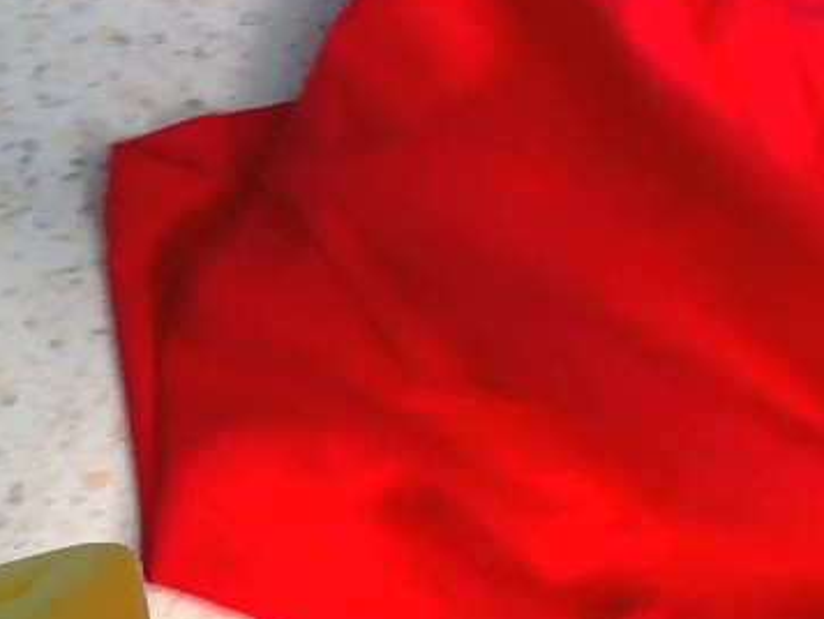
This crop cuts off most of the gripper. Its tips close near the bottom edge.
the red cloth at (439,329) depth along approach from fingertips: 4 inches
